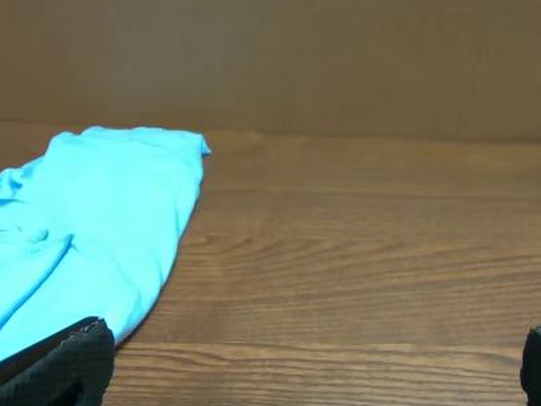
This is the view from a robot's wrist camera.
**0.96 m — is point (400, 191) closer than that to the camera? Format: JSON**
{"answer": true}

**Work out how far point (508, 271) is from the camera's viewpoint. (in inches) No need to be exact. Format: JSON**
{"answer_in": 14}

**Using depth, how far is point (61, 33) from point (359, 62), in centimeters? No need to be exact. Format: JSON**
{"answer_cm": 38}

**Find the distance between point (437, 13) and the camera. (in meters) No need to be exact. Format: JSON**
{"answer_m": 0.50}

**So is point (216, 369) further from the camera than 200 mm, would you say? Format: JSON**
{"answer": true}

